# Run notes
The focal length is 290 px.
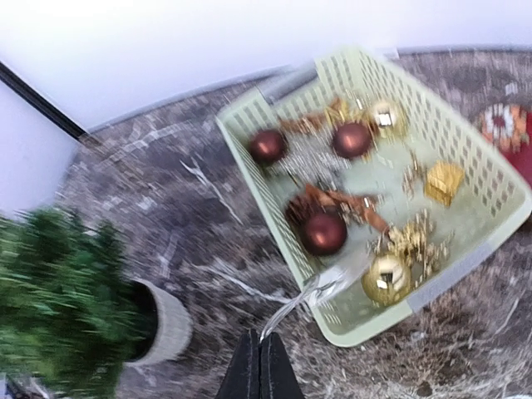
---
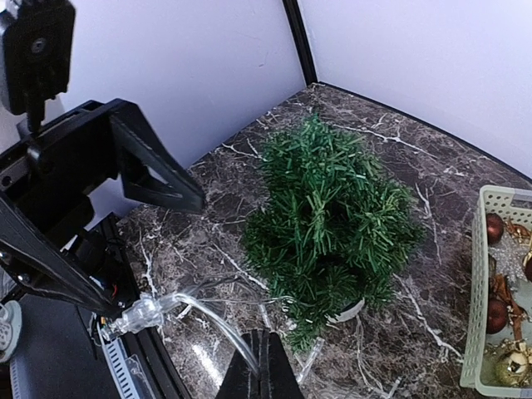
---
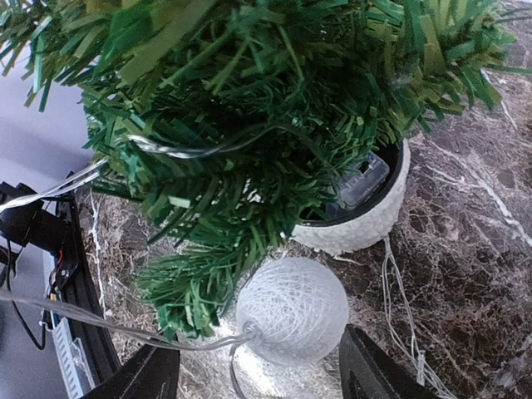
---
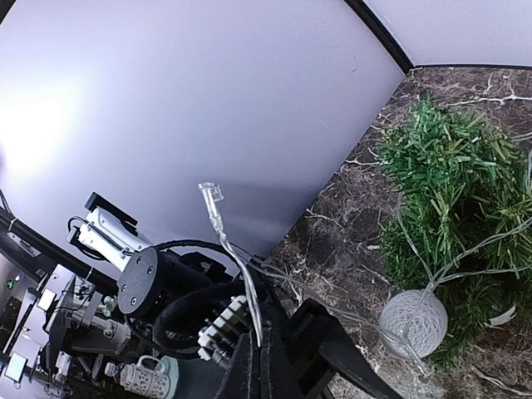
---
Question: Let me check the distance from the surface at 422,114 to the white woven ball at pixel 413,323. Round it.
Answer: 13 centimetres.

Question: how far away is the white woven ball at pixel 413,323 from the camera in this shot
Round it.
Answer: 15 centimetres.

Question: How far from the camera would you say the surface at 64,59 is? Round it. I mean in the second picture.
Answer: 10 centimetres.

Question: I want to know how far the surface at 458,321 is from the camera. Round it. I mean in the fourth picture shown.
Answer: 15 centimetres.

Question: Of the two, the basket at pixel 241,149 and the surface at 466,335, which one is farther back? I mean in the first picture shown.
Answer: The basket at pixel 241,149.

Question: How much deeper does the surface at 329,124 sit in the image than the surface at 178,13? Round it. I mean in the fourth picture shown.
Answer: 19 centimetres.

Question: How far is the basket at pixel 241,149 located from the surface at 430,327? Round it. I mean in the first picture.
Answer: 28 centimetres.

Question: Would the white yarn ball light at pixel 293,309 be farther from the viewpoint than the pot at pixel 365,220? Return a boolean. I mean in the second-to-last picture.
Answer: False

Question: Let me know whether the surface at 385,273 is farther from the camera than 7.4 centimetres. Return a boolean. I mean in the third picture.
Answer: True

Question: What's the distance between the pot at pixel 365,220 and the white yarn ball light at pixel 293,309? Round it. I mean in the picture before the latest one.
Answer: 6 centimetres.

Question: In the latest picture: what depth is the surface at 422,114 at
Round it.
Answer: 15 centimetres.

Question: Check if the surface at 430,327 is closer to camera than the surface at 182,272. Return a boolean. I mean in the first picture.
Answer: True

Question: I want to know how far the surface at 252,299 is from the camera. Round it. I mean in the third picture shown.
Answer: 12 centimetres.

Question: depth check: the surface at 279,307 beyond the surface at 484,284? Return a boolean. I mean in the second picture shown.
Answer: True

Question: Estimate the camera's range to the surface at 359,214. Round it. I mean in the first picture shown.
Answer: 30 centimetres.

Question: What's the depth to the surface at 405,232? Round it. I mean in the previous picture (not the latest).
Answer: 19 centimetres.

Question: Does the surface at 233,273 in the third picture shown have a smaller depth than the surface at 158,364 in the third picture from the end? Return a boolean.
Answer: True

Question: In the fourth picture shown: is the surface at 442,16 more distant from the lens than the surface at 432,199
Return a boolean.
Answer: True

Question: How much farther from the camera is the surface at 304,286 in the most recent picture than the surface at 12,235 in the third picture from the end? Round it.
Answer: 48 centimetres.

